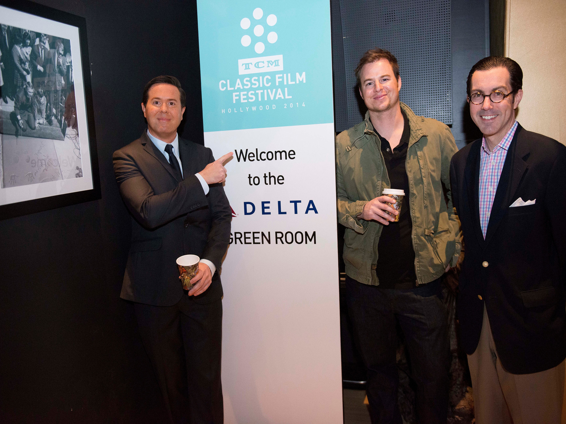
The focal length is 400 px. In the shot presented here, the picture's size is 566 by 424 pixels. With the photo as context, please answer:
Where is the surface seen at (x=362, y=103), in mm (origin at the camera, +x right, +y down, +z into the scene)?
(648, -882, 3236)

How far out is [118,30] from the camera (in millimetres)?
2174

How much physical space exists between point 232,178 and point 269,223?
36 cm

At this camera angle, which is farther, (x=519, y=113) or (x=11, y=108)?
(x=519, y=113)

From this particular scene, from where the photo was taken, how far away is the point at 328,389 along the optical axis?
2423 mm

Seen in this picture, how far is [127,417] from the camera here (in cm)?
223

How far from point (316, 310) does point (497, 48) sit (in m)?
2.14

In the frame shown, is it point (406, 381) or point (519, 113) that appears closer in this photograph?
point (519, 113)

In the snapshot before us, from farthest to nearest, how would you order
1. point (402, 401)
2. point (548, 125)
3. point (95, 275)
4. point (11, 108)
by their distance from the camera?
point (402, 401)
point (548, 125)
point (95, 275)
point (11, 108)

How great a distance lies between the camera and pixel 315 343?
2420mm

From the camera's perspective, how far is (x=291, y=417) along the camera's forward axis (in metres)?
2.50

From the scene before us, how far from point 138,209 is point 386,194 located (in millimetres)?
1188

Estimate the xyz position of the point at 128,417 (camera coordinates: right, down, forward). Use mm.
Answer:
(-869, 1158, 2241)

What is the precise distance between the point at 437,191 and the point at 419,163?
0.19 metres

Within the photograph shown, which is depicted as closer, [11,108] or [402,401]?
[11,108]

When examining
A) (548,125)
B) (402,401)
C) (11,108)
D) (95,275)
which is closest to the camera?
(11,108)

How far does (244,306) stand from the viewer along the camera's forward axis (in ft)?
8.21

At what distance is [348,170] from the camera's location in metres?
2.26

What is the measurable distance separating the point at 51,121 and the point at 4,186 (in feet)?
1.20

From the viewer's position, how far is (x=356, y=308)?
7.48 feet

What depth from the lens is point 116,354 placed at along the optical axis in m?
2.14

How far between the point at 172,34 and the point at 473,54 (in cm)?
222

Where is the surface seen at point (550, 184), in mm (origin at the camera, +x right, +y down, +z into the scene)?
(1115, -116, 1660)
